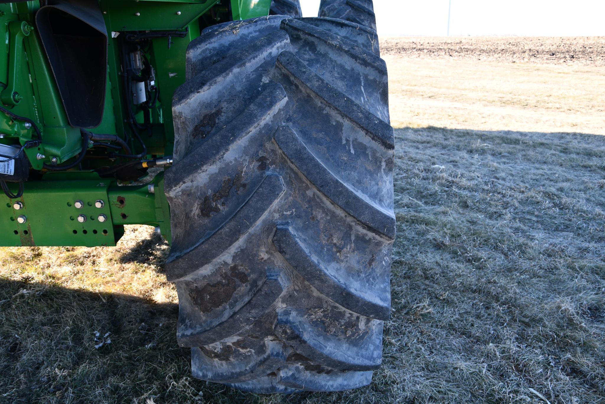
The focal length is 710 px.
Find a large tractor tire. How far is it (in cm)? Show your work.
Position in the image: (283, 203)
Opposite edges: (283, 16), (283, 391)
Size in pixels = 391 - 16 = 375 px
Physical size ≈ 145.0 cm
Distance = focal length × physical size / size in pixels = 710 × 145.0 / 375 = 274.5 cm
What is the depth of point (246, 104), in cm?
270.6
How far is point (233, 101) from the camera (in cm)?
271.5
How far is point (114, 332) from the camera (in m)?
3.74
